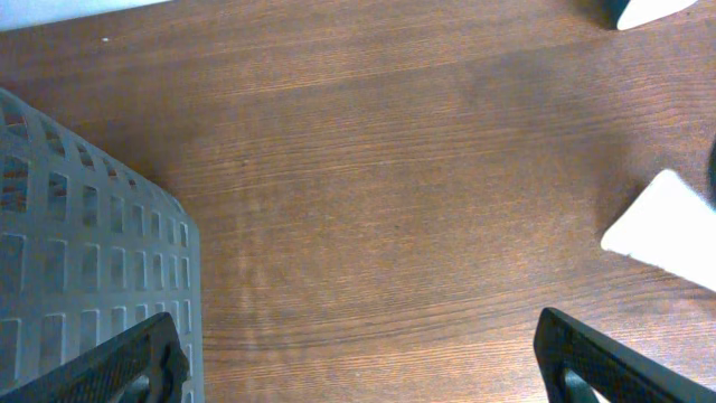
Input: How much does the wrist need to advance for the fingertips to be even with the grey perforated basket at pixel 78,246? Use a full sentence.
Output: Along the gripper's pointing direction, the grey perforated basket at pixel 78,246 lies ahead of the fingertips by 3.8 inches.
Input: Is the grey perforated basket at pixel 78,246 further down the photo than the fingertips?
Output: No.
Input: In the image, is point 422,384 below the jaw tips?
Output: Yes.
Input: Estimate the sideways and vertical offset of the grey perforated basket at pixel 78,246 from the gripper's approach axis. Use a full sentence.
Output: The in-plane displacement from the gripper axis to the grey perforated basket at pixel 78,246 amounts to 6.1 inches to the left and 1.5 inches down.
